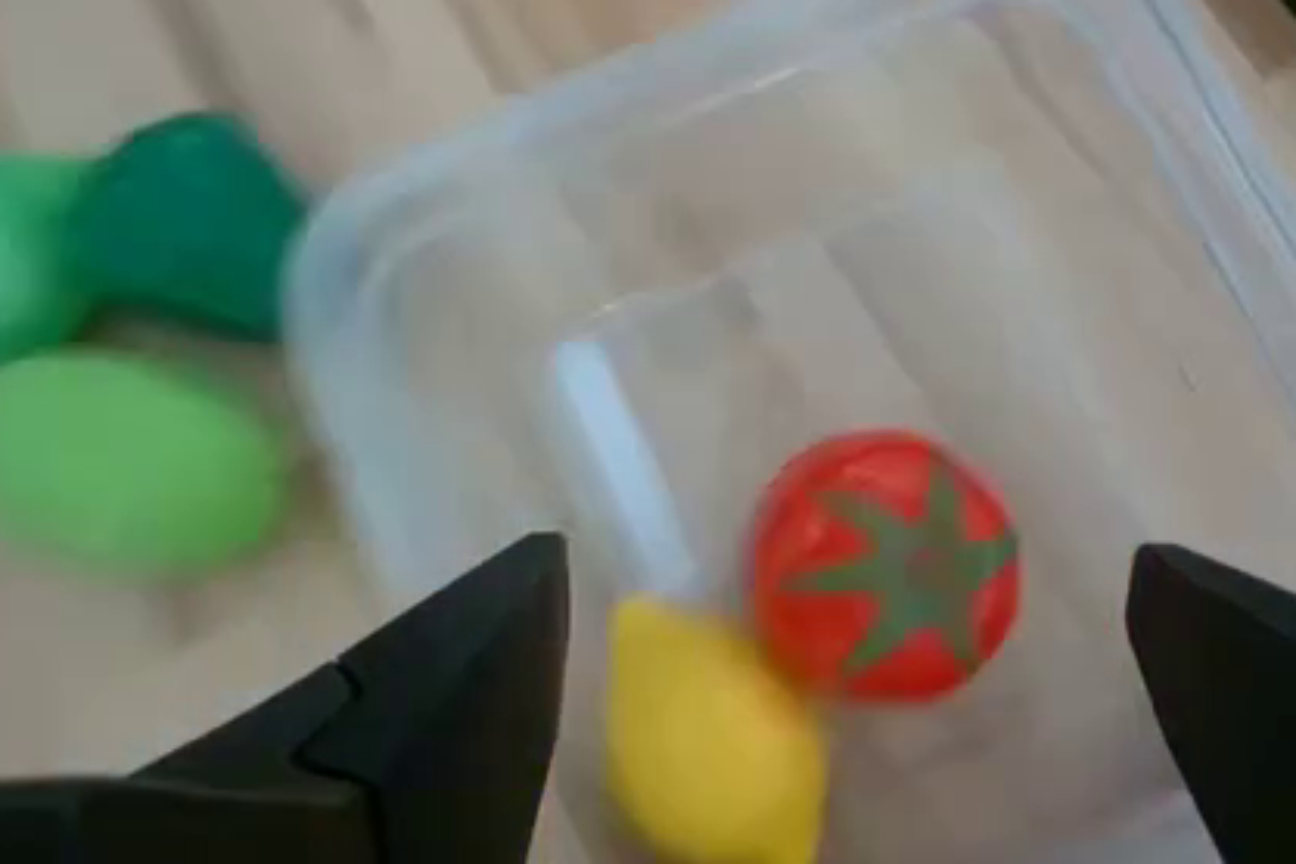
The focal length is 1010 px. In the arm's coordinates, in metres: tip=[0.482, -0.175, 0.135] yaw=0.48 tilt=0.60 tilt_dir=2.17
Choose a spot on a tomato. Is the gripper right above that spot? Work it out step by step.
Tomato: at (884, 542)
Spot straight below the gripper: (840, 613)
Error right in the picture ≈ 0.008 m
Error up in the picture ≈ 0.013 m
Picture right, in the arm's axes = (cos(yaw), sin(yaw)) = (cos(0.48), sin(0.48)) = (0.887, 0.462)
Picture up, in the arm's axes = (-sin(yaw), cos(yaw)) = (-0.462, 0.887)
Move = error right × picture right + error up × picture up = 0.008 × (0.887, 0.462) + 0.013 × (-0.462, 0.887) = (0.001, 0.015) m
New position = tip + move = (0.482, -0.175) + (0.001, 0.015) = (0.483, -0.160) m
Length of the move = √(0.001² + 0.015²) = 0.015 m
Lined up (within 0.02 m)? 0.015 < 0.02, so yes
